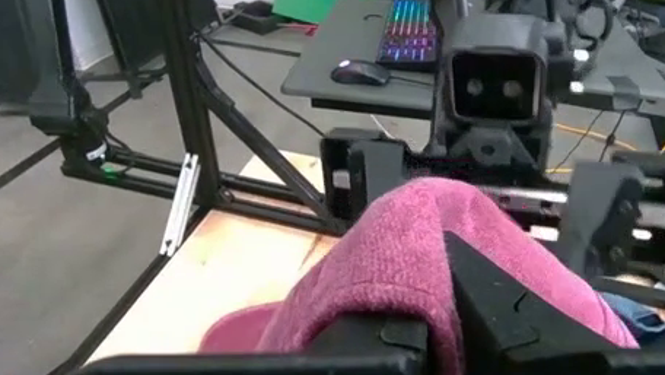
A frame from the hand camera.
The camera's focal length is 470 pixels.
Distance of the point at (635,97) from the lens in meters?
Answer: ~0.83 m.
Could you figure out which of the point at (29,9) and the point at (414,253) is farther away?
Answer: The point at (29,9).
What distance is there between the point at (414,253) and the point at (635,97) in meters?
Answer: ~0.96 m.
Okay, how far behind the point at (446,315) does the point at (621,231) sit in meters?
Answer: ~0.13 m.
